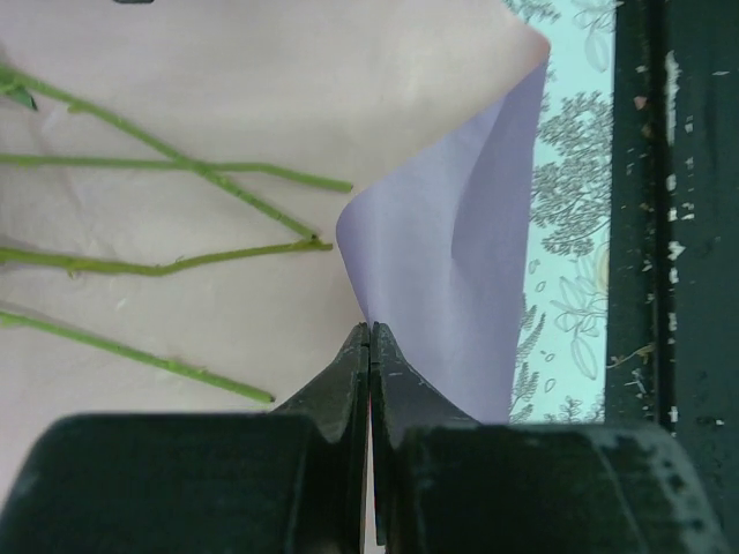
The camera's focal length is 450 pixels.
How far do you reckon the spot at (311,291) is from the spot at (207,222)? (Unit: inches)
3.0 inches
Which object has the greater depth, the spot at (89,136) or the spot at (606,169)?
the spot at (89,136)
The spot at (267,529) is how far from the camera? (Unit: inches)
1.2 inches
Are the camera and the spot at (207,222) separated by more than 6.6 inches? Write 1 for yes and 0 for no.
1
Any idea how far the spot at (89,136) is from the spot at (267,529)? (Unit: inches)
13.0 inches
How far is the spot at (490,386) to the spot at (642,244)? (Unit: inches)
3.9 inches
